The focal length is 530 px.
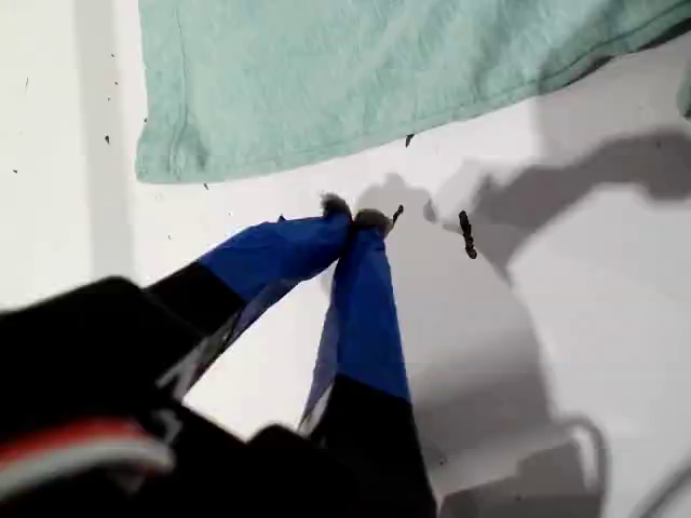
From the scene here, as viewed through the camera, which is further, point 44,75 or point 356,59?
point 44,75

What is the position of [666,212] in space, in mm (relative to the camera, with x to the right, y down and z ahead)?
(85, -12, 140)

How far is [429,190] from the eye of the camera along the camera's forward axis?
0.170m

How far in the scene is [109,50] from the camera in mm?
228

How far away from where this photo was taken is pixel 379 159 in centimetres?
17.7

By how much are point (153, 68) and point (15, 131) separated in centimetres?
10.1

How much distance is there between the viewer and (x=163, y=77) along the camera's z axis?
0.215m

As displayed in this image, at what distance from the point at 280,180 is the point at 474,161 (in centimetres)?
7.2

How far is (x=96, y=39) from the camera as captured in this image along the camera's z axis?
230mm

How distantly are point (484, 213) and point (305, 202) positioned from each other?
0.213ft

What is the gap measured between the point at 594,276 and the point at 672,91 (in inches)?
2.03

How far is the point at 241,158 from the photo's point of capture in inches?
7.98

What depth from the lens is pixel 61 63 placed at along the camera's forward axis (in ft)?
0.800

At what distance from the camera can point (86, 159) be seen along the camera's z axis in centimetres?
24.5

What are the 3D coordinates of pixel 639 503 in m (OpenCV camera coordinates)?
(0.085, 0.070, 0.153)

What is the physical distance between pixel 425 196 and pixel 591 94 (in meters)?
0.054

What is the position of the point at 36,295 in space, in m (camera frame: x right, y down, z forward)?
(-0.160, 0.019, 0.280)

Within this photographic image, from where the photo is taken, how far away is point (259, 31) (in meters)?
0.189

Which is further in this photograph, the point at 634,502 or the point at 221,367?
the point at 221,367

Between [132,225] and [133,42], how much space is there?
0.251 ft
